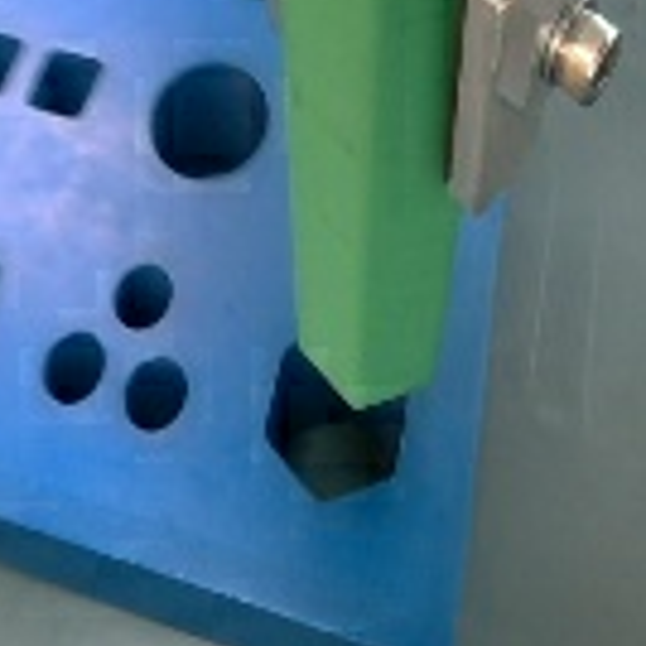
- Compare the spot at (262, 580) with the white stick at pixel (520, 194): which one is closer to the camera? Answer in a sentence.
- There isn't a white stick in this view.
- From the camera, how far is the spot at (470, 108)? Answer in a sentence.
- Relative to the camera, the spot at (470, 108) sits at a depth of 11.6 centimetres.
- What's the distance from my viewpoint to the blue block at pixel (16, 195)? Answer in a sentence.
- From the viewpoint of this photo, the blue block at pixel (16, 195) is 25.4 centimetres away.
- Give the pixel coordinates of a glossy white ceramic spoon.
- I can't see the glossy white ceramic spoon here.
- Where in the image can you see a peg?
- (378, 147)
